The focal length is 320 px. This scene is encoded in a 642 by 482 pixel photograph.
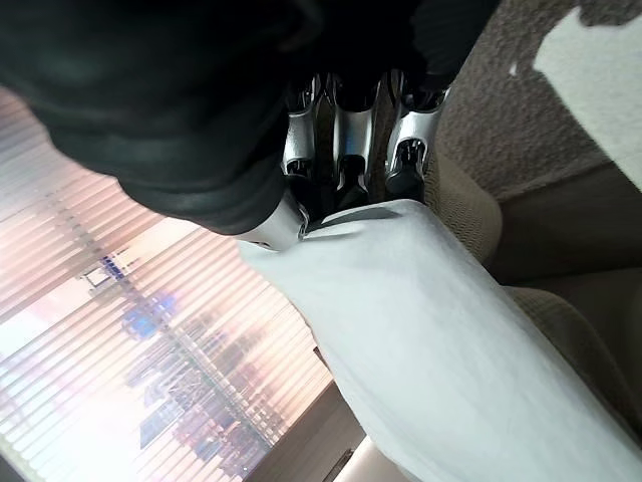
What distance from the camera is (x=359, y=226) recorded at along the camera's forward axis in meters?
0.10

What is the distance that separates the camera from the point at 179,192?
0.07 metres

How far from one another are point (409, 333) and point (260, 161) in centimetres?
7.5

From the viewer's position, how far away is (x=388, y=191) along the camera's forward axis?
117mm

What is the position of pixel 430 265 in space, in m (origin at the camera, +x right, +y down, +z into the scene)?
(0.038, 0.003, 0.096)

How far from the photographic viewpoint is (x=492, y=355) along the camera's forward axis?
3.85 inches

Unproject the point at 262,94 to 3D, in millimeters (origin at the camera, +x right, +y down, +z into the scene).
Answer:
(-8, -31, 62)

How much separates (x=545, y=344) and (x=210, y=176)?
0.11 metres

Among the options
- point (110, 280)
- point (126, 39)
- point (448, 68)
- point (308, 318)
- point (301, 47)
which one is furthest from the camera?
point (110, 280)

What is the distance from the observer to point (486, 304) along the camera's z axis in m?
0.10

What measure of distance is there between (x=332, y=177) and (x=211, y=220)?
58 mm

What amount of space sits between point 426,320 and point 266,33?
0.09 m

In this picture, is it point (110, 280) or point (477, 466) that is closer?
point (477, 466)

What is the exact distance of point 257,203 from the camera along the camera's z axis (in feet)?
0.26

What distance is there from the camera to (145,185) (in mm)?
64

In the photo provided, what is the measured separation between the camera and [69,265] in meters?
0.88

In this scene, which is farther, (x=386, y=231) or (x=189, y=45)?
(x=386, y=231)

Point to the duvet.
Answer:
[421, 330]
